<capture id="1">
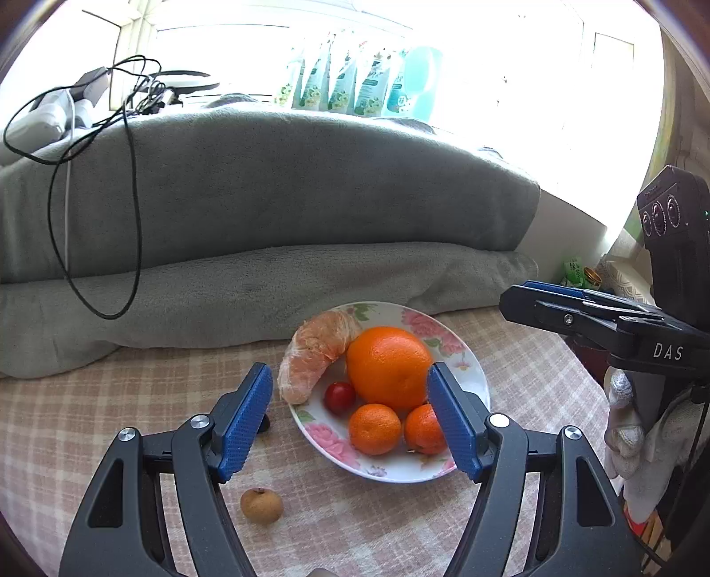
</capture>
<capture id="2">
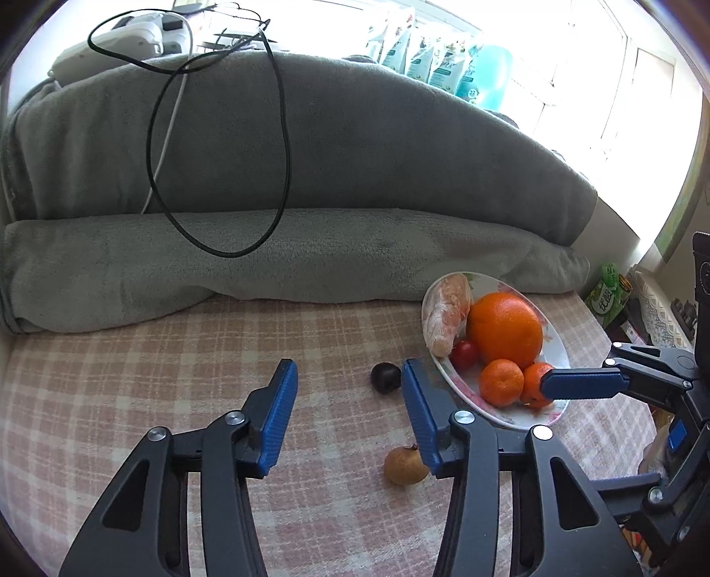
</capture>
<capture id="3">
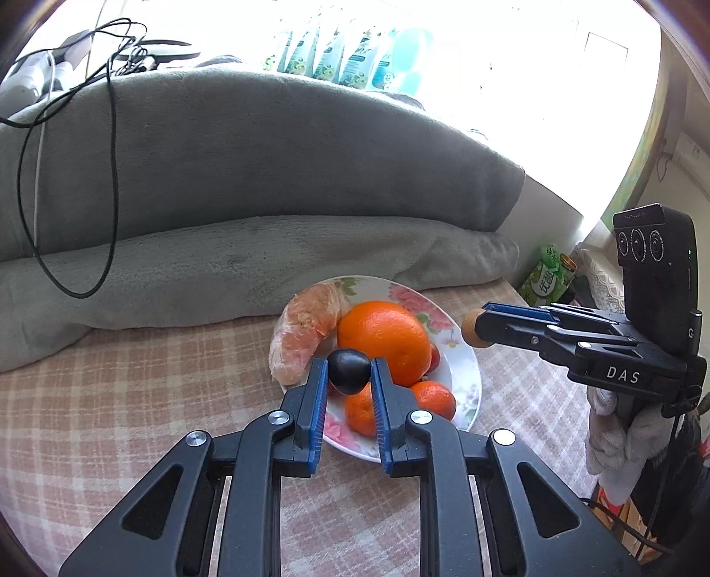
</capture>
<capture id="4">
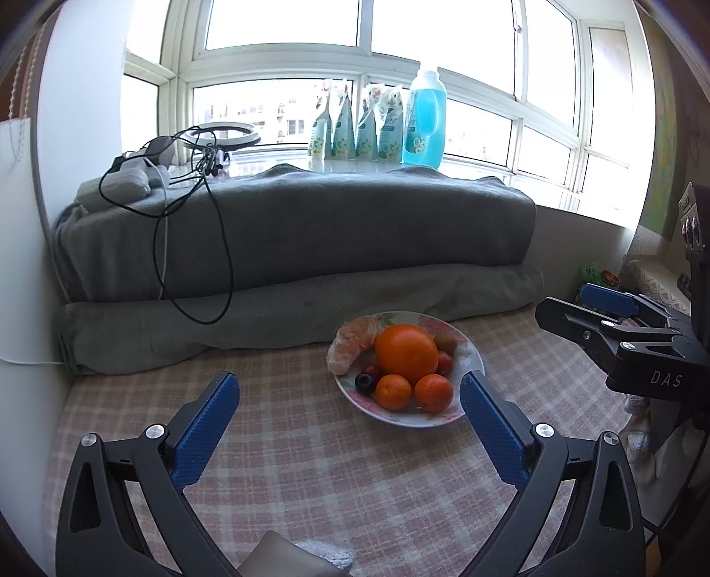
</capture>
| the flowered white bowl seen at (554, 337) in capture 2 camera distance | 0.239 metres |
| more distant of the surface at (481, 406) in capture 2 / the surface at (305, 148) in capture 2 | the surface at (305, 148) in capture 2 |
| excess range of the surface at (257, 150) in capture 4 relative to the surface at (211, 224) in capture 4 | 0.602 metres |
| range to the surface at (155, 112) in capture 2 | 0.116 metres |
